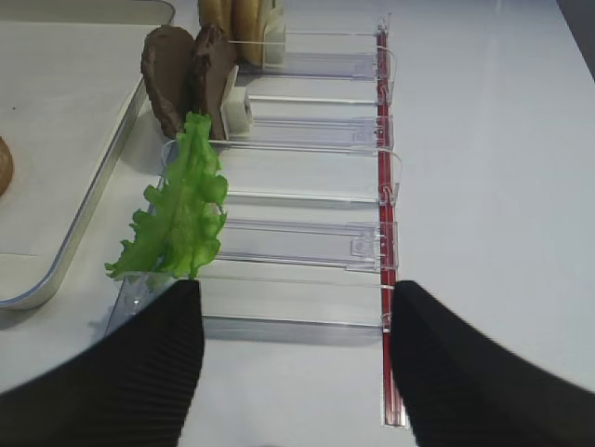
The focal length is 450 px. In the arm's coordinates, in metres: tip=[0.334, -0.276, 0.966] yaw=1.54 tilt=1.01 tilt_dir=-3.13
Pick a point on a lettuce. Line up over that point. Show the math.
Lettuce: pixel (177, 219)
Spot straight below the gripper: (319, 444)
Offset right in the image ≈ -0.075 m
Offset up in the image ≈ 0.103 m
Image right, in the arm's axes = (cos(yaw), sin(yaw)) = (cos(1.54), sin(1.54)) = (0.031, 1.000)
Image up, in the arm's axes = (-sin(yaw), cos(yaw)) = (-1.000, 0.031)
Move = offset right × image right + offset up × image up = -0.075 × (0.031, 1.000) + 0.103 × (-1.000, 0.031) = (-0.105, -0.072) m
New position = tip + move = (0.334, -0.276) + (-0.105, -0.072) = (0.229, -0.348) m
Distance to move = √((-0.105)² + (-0.072)²) = 0.127 m
Lined up already (within 0.02 m)? 0.127 ≥ 0.02, so no
